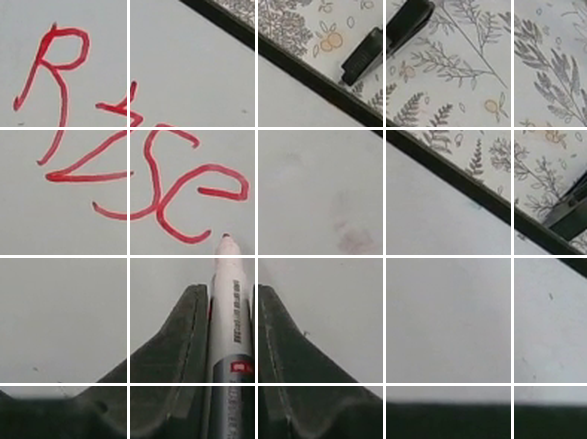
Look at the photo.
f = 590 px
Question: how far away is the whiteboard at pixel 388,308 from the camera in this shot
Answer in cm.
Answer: Around 20.5 centimeters.

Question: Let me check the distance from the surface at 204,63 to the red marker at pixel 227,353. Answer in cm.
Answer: 11.2 centimeters or so.

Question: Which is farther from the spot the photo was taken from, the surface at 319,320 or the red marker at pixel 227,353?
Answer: The farther one is the surface at 319,320.

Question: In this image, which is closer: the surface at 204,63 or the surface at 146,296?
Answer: Pretty sure it's the surface at 204,63.

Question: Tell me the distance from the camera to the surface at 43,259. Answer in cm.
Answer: Looks like 22.8 centimeters.

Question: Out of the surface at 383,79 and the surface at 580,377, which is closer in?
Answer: Pretty sure it's the surface at 580,377.

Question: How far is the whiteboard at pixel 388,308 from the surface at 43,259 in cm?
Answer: Straight line: 13.6 centimeters.

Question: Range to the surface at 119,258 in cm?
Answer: It's roughly 22.1 centimeters from the lens.

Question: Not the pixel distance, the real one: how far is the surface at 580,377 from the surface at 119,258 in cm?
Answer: It's about 16.7 centimeters.

